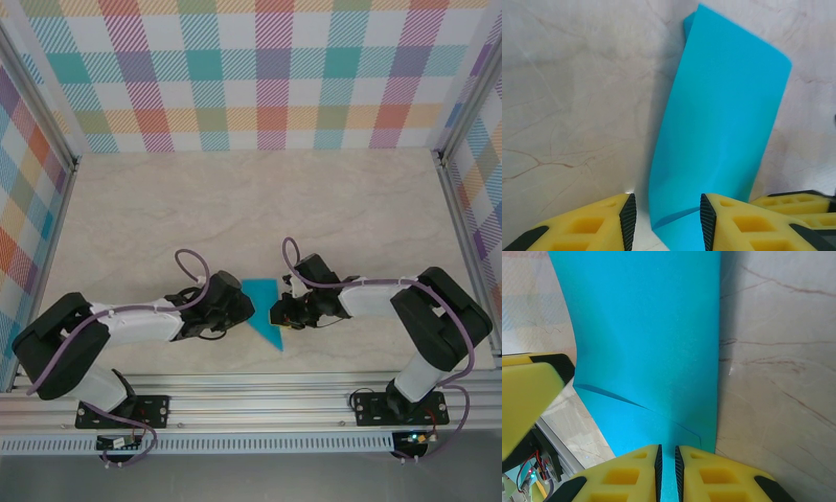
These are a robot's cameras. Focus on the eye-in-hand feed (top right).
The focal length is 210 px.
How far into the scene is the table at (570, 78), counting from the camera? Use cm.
7.7cm from the camera.

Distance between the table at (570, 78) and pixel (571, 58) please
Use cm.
It's about 0.8cm.

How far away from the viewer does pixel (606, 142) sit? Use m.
Around 0.089m.

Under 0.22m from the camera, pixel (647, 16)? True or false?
True.

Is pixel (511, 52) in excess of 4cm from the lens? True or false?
True.

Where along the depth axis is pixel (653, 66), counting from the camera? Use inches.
I'd say 3.8in.

